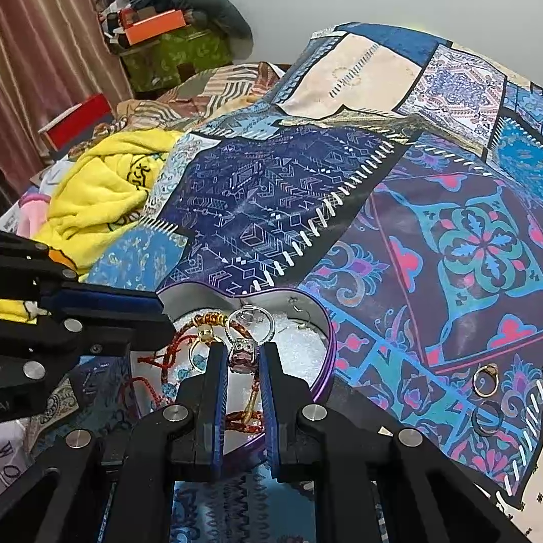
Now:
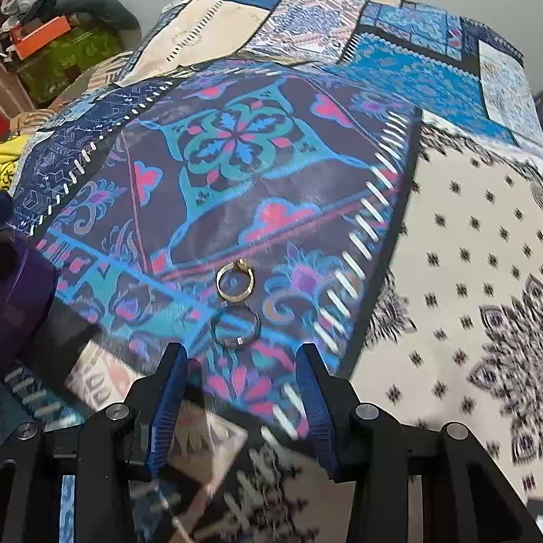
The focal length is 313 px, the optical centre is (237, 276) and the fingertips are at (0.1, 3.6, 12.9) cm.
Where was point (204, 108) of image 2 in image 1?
[448, 199]
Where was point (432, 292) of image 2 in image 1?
out of view
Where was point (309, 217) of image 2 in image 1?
[530, 336]
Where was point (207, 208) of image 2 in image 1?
[466, 311]
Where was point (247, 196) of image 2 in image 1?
[495, 308]
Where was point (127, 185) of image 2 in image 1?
[388, 262]
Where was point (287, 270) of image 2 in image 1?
[511, 375]
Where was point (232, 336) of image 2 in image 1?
[486, 426]
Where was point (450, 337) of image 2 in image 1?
out of view
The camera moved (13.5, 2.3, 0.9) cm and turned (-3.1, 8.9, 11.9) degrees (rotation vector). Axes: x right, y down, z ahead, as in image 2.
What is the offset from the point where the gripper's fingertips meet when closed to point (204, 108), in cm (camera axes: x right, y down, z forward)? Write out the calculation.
Match in image 1: (448, 199)
Lens distortion: too large to triangulate
Depth ≈ 20.0 cm
Right of the camera ≈ -2.3 cm
Down from the camera ≈ -12.0 cm
From the fingertips = (right, down, depth) - fingertips = (-2.3, -12.0, 20.0) - (0.1, 3.6, 12.9) = (-2.4, -15.6, 7.1) cm
Between the fingers? no
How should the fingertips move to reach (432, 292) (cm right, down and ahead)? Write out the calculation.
Match in image 1: out of view, so can't triangulate
Depth ≈ 13.0 cm
Right of the camera ≈ 9.4 cm
Down from the camera ≈ 0.8 cm
From the fingertips = (right, down, depth) - fingertips = (9.4, 0.8, 13.0) - (0.1, 3.6, 12.9) = (9.3, -2.8, 0.1) cm
Between the fingers? no
